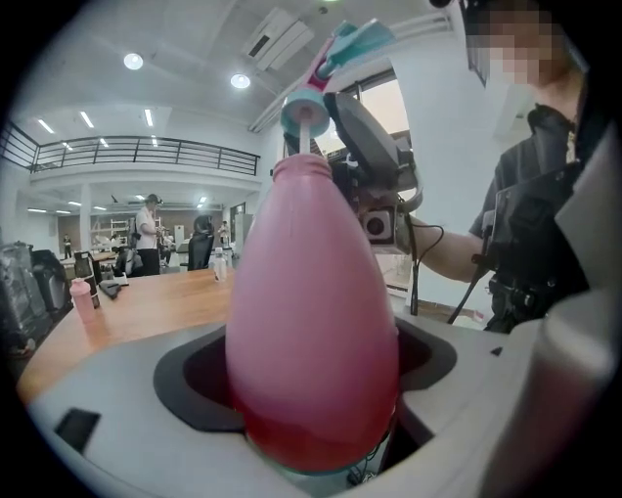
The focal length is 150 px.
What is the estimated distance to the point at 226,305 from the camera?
18.98 inches

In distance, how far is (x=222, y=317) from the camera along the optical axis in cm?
40.5

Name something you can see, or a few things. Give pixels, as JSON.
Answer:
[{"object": "thin white dip tube", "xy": [305, 140]}]

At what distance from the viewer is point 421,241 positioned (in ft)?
0.636

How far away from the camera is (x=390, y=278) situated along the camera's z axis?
75.19 inches

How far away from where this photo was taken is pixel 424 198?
3.491 feet
